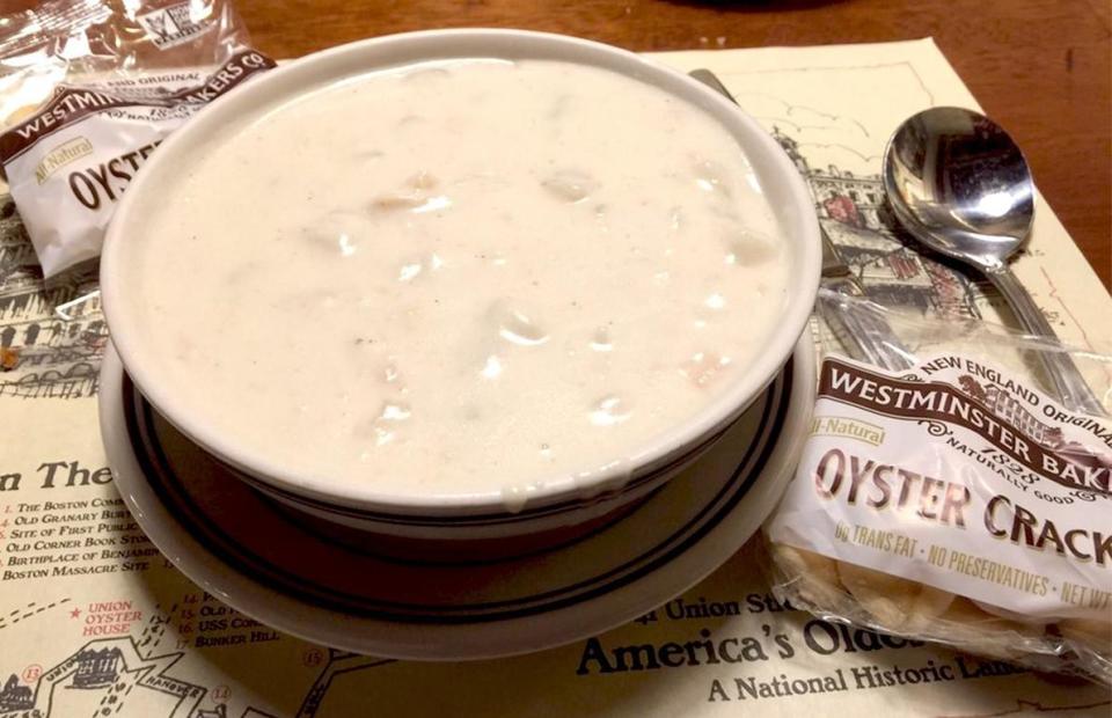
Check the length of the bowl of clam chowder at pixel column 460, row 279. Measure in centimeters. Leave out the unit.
16.6
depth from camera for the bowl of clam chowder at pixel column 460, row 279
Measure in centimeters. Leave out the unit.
30.0
